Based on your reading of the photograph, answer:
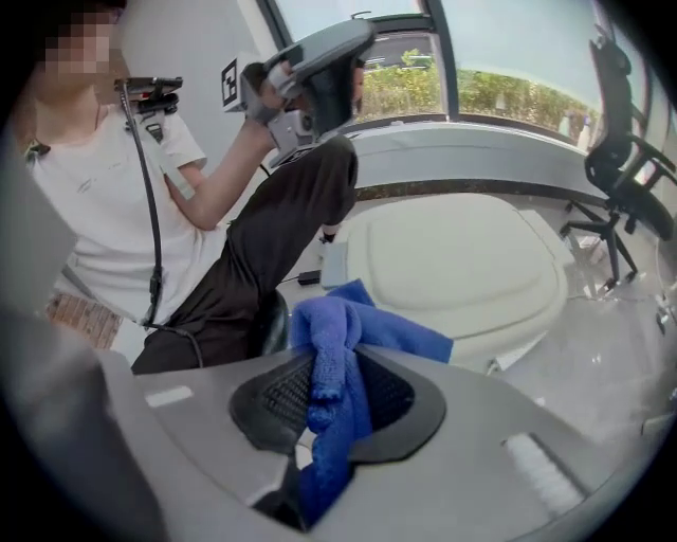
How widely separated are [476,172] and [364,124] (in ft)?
2.439

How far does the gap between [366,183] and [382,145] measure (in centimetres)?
24.0

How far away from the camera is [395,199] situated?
91.2 cm

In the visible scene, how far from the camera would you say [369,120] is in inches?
31.76

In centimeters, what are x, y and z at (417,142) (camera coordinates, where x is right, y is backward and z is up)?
(38.7, -65.0, 63.4)

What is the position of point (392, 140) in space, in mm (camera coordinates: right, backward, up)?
(264, -672, 646)

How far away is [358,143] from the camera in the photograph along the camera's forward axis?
0.719 m

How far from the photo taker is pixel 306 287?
675mm

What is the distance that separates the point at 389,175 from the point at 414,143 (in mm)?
219

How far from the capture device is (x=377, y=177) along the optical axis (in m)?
0.852

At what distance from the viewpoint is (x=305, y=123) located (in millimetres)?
144

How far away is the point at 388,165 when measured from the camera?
78.3cm

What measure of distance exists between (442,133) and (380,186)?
0.453m

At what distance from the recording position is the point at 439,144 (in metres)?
0.626

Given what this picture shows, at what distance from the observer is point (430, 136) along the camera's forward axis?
1.992 feet

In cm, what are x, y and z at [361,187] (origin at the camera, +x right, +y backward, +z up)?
(12.2, -92.3, 48.5)
